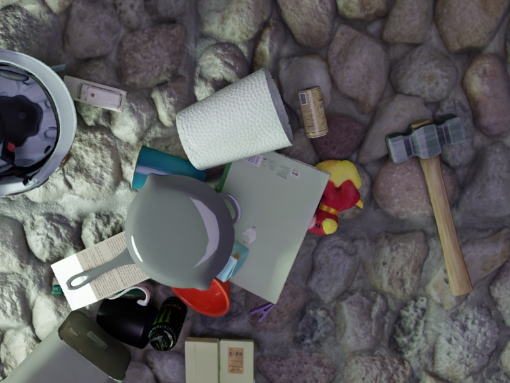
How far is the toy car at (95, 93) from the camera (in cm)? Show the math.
Edge pixels: (63, 81), (126, 97)
Real size ≈ 11.2 cm
Apparent size = √((126 - 63)² + (97 - 81)²) = 65 px
Focal length ≈ 600 px
Depth = focal length · real size / apparent size = 600 · 11.2 / 65 = 103.4 cm
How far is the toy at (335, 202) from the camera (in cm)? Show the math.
Edge pixels: (329, 159), (329, 234)
Real size ≈ 13.0 cm
Apparent size = 234 - 159 = 75 px
Depth = focal length · real size / apparent size = 600 · 13.0 / 75 = 104.0 cm
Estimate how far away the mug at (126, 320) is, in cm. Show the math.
Edge pixels: (138, 285), (139, 348)
Real size ≈ 12.1 cm
Apparent size = √((139 - 138)² + (348 - 285)²) = 63 px
Depth = focal length · real size / apparent size = 600 · 12.1 / 63 = 115.2 cm
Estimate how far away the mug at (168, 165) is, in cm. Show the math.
Edge pixels: (136, 160), (204, 180)
Real size ≈ 12.5 cm
Apparent size = √((204 - 136)² + (180 - 160)²) = 71 px
Depth = focal length · real size / apparent size = 600 · 12.5 / 71 = 105.6 cm
